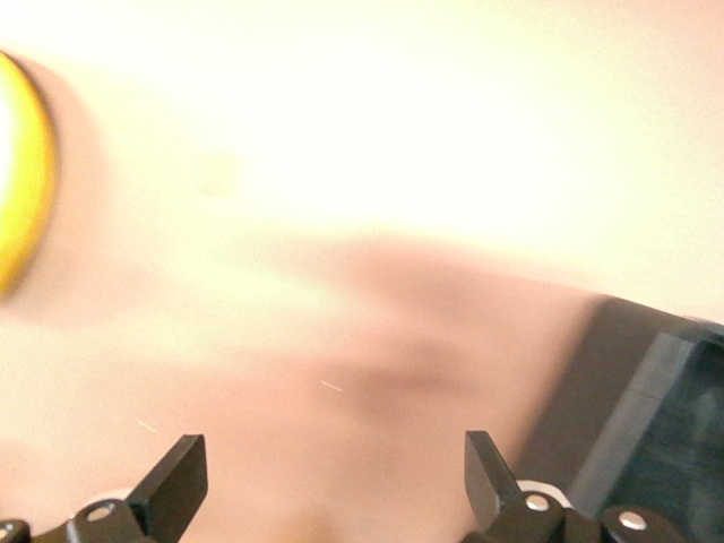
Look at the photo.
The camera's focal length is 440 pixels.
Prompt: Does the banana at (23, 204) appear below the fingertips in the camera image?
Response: No.

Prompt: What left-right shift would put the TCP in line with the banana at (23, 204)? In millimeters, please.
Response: 217 millimeters to the left.

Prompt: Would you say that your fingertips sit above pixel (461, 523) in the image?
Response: Yes.

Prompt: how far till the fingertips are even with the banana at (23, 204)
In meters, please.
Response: 0.133 meters.

